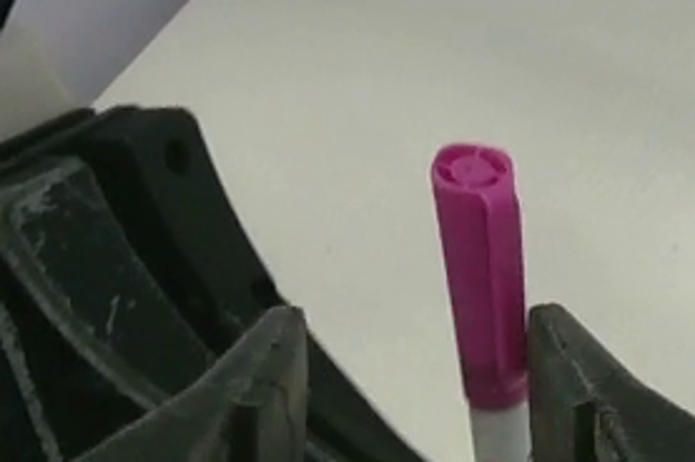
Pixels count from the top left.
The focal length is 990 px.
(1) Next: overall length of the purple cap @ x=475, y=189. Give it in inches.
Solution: I'd guess 1.6 inches.
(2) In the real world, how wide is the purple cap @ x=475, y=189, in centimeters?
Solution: Close to 1.1 centimeters.
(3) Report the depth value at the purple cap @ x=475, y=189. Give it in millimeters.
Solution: Maybe 139 millimeters.
